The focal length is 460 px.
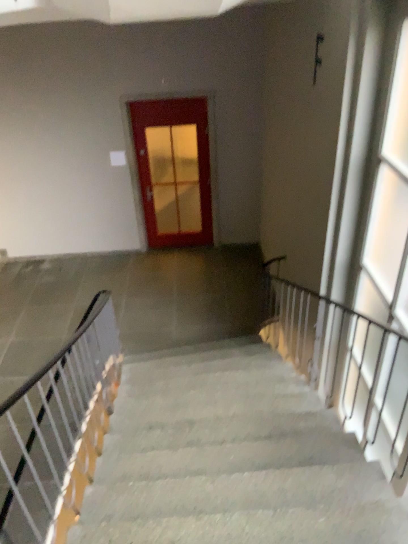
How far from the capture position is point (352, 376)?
302 cm

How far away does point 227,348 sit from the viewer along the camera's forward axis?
4.89m

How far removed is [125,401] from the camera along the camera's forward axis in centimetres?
369

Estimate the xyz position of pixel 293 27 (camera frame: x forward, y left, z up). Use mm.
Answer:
(4000, -792, 2095)

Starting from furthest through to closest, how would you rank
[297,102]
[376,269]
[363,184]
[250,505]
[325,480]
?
[297,102] > [376,269] > [363,184] > [325,480] > [250,505]

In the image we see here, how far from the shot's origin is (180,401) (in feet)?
11.9

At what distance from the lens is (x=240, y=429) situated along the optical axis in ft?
9.94

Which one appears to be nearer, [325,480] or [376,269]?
[325,480]

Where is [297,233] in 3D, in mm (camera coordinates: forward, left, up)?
(4512, -936, 321)

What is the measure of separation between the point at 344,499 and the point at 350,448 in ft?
1.85

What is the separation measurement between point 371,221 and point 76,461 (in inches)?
103

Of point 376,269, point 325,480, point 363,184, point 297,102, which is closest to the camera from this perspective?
point 325,480

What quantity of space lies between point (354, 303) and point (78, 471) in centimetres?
231

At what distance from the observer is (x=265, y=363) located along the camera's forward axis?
174 inches

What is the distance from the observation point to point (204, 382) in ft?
13.1

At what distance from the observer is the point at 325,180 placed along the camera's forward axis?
4043mm

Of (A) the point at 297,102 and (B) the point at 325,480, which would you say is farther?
(A) the point at 297,102

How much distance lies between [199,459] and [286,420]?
734mm

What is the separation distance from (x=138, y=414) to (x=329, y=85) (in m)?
3.00

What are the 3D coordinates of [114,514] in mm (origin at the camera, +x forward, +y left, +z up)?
(2143, 416, -1168)

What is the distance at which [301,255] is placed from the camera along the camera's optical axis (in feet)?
14.7

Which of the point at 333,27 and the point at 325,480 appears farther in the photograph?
the point at 333,27

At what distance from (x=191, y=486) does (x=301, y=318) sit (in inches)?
90.9
